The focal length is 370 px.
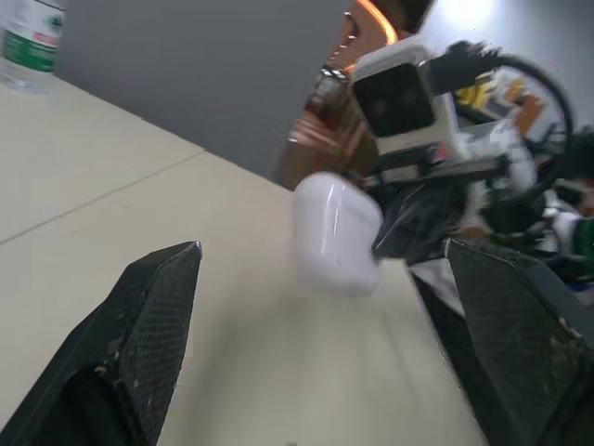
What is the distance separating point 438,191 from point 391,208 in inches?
1.03

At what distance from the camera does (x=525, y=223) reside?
11.21 inches

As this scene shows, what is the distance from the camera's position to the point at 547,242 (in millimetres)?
303

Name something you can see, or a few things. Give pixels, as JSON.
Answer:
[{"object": "case", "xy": [334, 233]}]

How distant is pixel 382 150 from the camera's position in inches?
8.94

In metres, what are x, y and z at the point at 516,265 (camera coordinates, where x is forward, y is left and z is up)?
(0.073, -0.044, -0.008)

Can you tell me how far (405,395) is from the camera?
288 mm

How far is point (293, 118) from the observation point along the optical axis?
78.7 cm

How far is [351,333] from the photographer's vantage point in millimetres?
333

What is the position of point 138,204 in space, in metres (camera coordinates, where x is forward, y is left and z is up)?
(0.373, 0.162, 0.020)

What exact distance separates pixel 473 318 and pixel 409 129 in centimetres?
14.7

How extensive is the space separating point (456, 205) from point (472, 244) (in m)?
0.117

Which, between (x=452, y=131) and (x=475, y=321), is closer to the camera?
(x=475, y=321)

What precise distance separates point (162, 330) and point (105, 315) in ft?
0.041

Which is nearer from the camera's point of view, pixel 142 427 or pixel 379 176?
pixel 142 427

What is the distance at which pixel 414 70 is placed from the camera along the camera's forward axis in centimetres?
18.5

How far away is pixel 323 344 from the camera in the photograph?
0.300m
